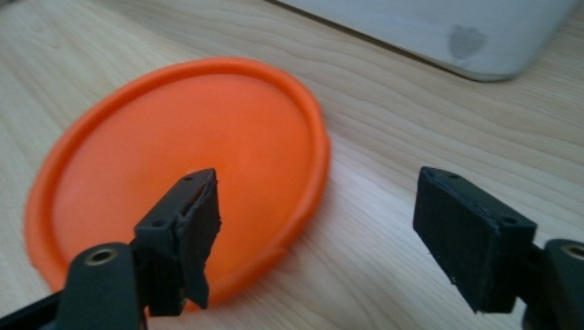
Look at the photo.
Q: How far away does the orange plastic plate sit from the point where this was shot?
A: 6.9 inches
